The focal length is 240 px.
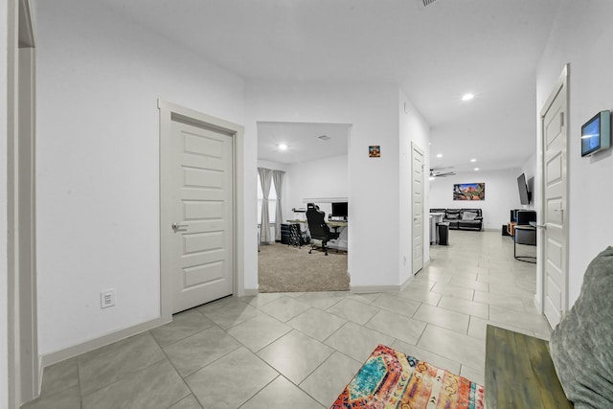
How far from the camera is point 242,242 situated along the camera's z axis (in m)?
2.79

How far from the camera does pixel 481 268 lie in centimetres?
408

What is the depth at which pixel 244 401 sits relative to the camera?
1.34m

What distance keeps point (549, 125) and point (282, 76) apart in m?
2.67

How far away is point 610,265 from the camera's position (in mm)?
813

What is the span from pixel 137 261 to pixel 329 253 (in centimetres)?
411

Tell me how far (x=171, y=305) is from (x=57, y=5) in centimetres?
246

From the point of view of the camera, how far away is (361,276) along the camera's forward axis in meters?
2.96

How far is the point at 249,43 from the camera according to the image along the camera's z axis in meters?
2.29

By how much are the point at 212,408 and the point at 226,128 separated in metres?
2.41

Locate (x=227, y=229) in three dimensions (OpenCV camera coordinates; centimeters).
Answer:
(-91, 29, 277)

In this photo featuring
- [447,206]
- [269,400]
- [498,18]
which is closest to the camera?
[269,400]

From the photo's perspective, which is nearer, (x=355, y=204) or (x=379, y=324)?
(x=379, y=324)

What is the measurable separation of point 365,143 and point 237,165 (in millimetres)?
1575

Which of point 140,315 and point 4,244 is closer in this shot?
point 4,244

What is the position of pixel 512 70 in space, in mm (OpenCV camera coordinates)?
(2328, -1512, 2699)

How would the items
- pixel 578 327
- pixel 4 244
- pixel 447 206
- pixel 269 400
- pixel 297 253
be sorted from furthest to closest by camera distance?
pixel 447 206, pixel 297 253, pixel 269 400, pixel 578 327, pixel 4 244

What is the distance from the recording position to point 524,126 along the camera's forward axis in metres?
4.67

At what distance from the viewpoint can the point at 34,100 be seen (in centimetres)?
142

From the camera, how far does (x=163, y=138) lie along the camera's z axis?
2170 mm

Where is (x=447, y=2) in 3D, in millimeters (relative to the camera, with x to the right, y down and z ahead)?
(1070, -1531, 1813)

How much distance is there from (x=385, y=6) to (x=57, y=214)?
2.84 meters

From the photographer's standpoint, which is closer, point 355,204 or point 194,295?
point 194,295
